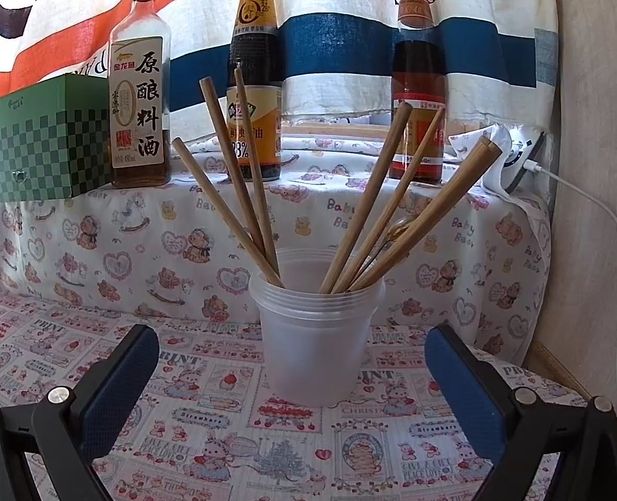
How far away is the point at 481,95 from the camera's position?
274 mm

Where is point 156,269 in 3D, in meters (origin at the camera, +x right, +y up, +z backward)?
(-0.161, -0.021, -0.314)

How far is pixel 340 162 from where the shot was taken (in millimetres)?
391

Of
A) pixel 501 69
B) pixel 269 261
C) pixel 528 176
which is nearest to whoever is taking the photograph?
pixel 269 261

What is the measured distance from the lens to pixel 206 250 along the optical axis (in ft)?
1.018

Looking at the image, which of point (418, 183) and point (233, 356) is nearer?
point (233, 356)

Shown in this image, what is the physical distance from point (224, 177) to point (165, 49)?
163 millimetres

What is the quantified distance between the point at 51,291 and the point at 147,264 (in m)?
0.170

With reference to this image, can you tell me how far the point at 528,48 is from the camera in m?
0.260

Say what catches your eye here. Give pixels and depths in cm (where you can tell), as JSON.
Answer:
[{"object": "wooden board", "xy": [615, 144]}, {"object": "translucent plastic cup", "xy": [316, 342], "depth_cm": 20.2}]

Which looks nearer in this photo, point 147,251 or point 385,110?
point 147,251

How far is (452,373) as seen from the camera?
3.39 inches

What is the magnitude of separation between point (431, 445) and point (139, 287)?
32.0cm

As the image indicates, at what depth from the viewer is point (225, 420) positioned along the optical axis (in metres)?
0.208

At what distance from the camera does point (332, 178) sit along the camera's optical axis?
33.0 cm

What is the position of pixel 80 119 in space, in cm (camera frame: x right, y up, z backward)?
(-24.0, 13.7, -25.4)

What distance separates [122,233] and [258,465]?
262 mm

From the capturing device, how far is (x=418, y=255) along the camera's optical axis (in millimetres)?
316
